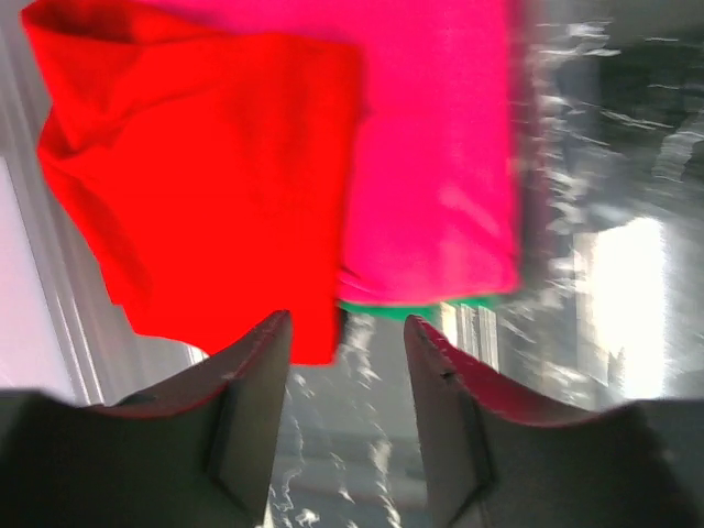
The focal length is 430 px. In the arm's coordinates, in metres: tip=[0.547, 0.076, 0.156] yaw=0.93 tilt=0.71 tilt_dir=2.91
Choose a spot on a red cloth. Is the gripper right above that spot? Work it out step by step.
Red cloth: pixel (196, 142)
Where the gripper would land: (405, 269)
Offset right in the picture ≈ -0.103 m
Offset up in the picture ≈ 0.065 m
Picture right, in the arm's axes = (cos(yaw), sin(yaw)) = (cos(0.93), sin(0.93)) = (0.598, 0.802)
Picture up, in the arm's axes = (-sin(yaw), cos(yaw)) = (-0.802, 0.598)
Move = offset right * picture right + offset up * picture up = -0.103 * (0.598, 0.802) + 0.065 * (-0.802, 0.598) = (-0.114, -0.044) m
Goal = tip + move = (0.547, 0.076) + (-0.114, -0.044) = (0.433, 0.032) m
Length of the move = sqrt((-0.114)^2 + (-0.044)^2) = 0.122 m
Lined up (within 0.02 m)? 0.122 >= 0.02, so no
